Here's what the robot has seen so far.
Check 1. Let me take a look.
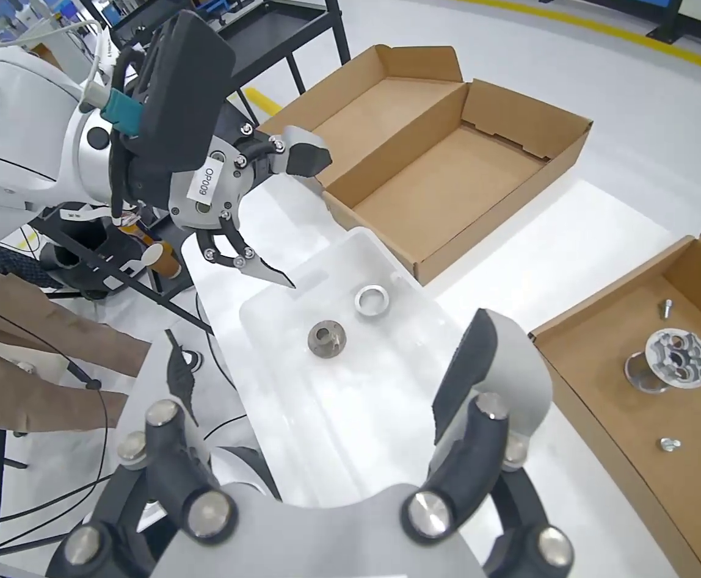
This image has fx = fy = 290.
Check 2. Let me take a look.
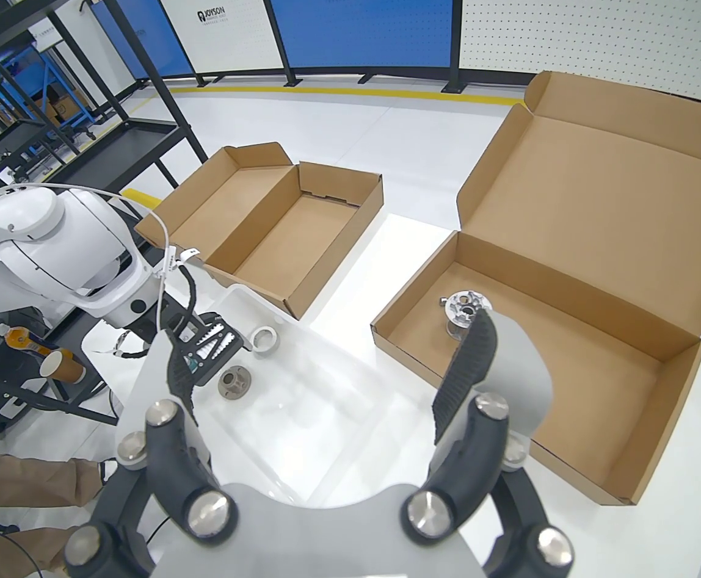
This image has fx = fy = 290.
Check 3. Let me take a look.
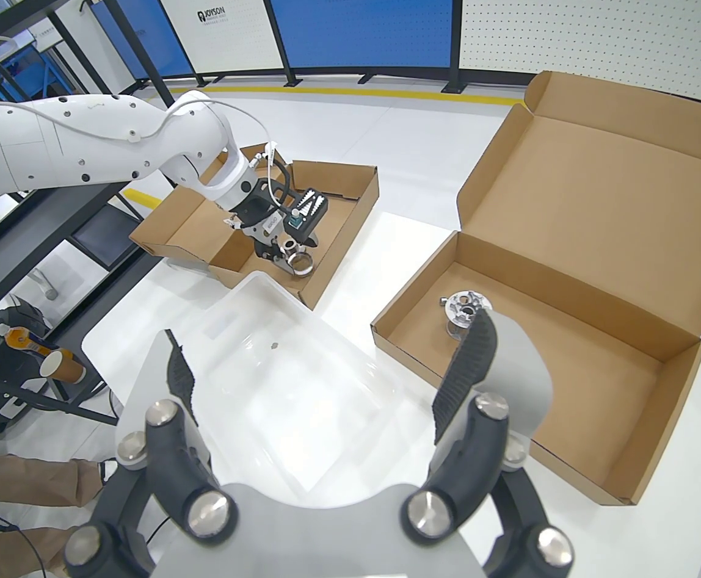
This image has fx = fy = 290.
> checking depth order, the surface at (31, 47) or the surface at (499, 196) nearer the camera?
the surface at (499, 196)
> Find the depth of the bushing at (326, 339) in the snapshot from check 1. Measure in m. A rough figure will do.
0.40 m
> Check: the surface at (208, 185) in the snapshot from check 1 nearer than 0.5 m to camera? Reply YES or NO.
YES
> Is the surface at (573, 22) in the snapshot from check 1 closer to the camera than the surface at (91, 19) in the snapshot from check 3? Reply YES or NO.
YES
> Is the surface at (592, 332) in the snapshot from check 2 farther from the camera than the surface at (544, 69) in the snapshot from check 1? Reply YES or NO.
NO
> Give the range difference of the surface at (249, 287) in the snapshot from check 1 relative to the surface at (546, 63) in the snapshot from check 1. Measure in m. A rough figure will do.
-0.82 m
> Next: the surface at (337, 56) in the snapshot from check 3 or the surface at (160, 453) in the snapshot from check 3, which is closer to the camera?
the surface at (160, 453) in the snapshot from check 3
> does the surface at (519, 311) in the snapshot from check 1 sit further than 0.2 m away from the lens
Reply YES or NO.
YES
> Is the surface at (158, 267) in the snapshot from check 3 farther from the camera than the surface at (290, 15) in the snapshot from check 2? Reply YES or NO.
NO
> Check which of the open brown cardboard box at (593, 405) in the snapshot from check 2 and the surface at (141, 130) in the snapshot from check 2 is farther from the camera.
the surface at (141, 130) in the snapshot from check 2
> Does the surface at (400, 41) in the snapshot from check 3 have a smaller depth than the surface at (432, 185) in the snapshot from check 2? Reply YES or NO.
NO
